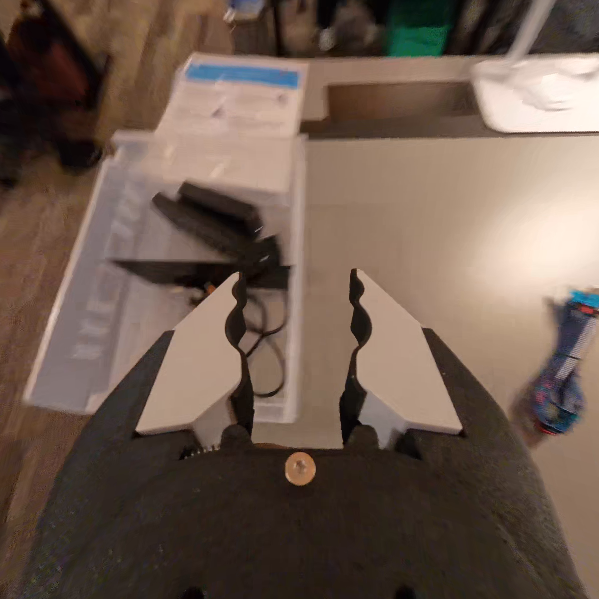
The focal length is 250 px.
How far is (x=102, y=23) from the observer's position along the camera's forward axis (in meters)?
1.947

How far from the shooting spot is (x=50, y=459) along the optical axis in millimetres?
1057

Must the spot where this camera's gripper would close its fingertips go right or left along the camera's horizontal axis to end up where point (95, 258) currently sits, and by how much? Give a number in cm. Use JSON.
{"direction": "left", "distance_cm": 20.4}

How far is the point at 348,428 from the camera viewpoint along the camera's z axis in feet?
0.896

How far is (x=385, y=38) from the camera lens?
1.701m

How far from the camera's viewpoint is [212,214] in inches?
12.76

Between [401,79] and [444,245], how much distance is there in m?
0.329

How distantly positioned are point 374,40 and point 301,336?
8.104 feet

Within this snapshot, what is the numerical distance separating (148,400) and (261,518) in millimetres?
43

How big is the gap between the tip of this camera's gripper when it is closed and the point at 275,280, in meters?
0.148

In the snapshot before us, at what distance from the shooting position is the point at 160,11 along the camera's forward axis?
1.977m

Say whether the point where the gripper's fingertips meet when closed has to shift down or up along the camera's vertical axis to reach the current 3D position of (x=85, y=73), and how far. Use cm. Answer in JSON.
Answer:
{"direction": "up", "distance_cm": 148.5}

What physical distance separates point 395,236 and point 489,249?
12.5 cm

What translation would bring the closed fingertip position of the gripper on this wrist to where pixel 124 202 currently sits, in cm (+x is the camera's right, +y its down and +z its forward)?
(-19.9, -9.4, 13.4)

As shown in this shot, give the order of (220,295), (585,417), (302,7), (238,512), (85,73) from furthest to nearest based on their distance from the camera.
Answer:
1. (302,7)
2. (85,73)
3. (585,417)
4. (220,295)
5. (238,512)

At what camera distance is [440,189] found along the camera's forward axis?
0.370 metres

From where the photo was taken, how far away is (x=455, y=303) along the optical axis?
12.51 inches

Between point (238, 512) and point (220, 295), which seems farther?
point (220, 295)

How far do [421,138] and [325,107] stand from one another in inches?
6.57

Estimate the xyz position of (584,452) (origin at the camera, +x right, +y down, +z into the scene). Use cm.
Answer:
(30.2, 16.2, 26.6)

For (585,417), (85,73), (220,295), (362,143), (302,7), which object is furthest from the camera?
(302,7)

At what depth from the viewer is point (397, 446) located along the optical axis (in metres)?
0.066

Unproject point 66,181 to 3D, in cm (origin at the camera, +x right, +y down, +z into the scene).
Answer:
(-136.5, -69.3, 147.4)

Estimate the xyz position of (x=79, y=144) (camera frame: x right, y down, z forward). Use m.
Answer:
(-1.300, -0.918, 1.487)

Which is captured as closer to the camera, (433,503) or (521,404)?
(433,503)

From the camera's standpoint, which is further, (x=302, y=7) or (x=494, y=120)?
(x=302, y=7)

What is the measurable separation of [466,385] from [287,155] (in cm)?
41.3
